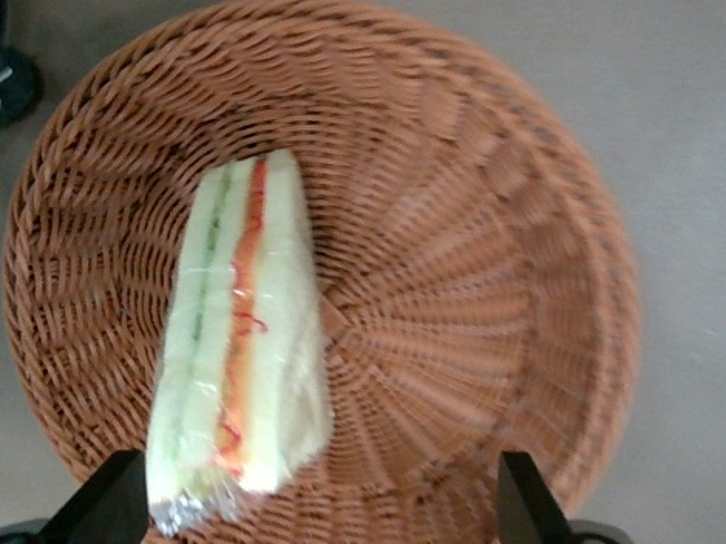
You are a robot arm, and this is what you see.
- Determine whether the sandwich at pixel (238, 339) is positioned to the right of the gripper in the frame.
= No.
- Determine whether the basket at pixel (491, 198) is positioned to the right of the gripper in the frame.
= Yes.
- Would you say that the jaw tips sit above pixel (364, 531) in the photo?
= Yes.
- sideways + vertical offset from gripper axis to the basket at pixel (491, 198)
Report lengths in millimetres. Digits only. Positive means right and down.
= (69, -65)
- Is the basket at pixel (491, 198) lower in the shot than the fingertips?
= No.
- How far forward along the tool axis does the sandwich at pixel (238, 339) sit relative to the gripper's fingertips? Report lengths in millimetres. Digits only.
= 70
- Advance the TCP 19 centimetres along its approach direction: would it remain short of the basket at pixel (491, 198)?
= No.
